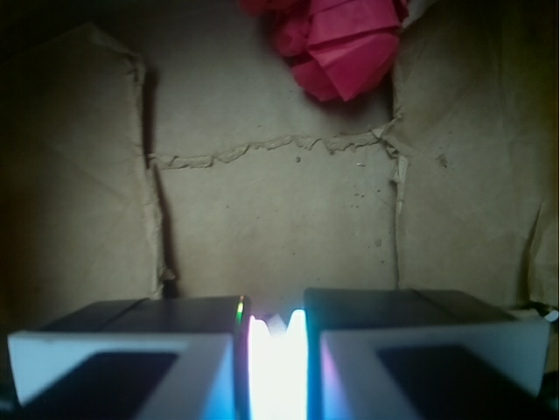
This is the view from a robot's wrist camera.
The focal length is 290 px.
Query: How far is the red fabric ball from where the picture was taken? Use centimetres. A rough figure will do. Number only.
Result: 8
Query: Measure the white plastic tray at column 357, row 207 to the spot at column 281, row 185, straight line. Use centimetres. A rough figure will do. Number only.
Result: can't see any white plastic tray
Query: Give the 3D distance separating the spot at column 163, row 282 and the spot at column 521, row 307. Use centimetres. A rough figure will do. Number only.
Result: 17
